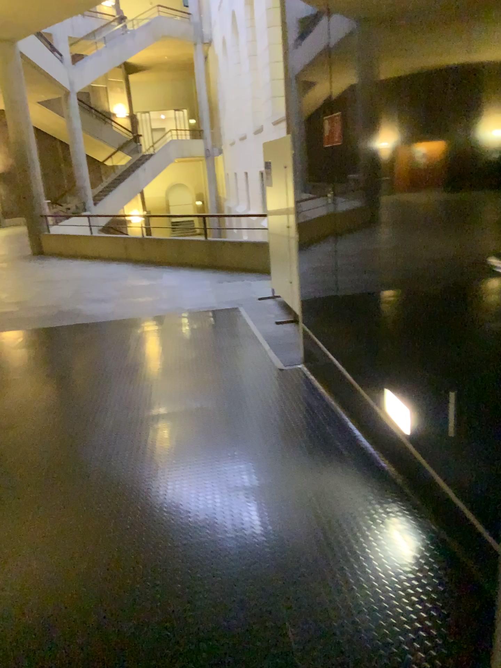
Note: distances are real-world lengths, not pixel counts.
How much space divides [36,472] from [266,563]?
1420 mm

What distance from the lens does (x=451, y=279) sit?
5.74 ft

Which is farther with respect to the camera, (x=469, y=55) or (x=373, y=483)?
(x=373, y=483)

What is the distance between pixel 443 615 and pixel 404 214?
1.36 meters

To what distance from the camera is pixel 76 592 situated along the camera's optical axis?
6.18 feet

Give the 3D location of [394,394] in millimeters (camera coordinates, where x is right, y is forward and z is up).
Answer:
(629, 2404, -293)

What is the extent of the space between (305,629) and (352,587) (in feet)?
0.77

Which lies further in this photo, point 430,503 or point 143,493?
point 143,493

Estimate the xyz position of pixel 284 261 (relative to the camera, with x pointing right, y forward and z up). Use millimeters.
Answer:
(287, 4520, 537)

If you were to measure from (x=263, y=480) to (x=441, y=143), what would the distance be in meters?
1.61

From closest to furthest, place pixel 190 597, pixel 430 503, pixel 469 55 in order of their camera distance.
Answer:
1. pixel 469 55
2. pixel 190 597
3. pixel 430 503

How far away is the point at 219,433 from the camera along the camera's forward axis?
3129 millimetres

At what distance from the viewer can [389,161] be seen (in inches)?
86.3

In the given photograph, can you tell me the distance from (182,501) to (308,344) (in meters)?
1.89

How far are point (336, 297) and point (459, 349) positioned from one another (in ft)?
4.84

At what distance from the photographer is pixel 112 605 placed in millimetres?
1804

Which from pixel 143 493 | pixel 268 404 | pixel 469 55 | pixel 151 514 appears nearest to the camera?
pixel 469 55

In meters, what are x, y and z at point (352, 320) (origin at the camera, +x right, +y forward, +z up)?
(0.56, 3.01, 0.03)

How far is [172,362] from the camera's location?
4.45m

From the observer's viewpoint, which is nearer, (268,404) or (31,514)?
(31,514)

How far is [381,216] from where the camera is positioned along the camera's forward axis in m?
2.37

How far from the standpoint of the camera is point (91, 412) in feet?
11.5

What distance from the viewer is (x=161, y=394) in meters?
3.81
